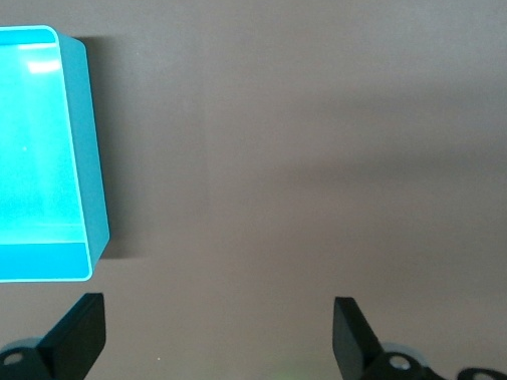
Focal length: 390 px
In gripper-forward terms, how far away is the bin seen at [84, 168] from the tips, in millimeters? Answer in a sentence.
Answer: The remaining forward travel before the fingers are even with the bin seen at [84, 168] is 351 mm.
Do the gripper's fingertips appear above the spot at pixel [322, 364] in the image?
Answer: Yep.
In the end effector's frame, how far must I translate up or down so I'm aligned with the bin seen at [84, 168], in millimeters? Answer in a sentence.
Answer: The up/down offset of the bin seen at [84, 168] from the tool axis, in the end effector's frame, is 35 mm up.
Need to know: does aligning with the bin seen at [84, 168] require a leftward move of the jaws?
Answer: Yep.
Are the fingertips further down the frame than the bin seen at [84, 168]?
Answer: Yep.
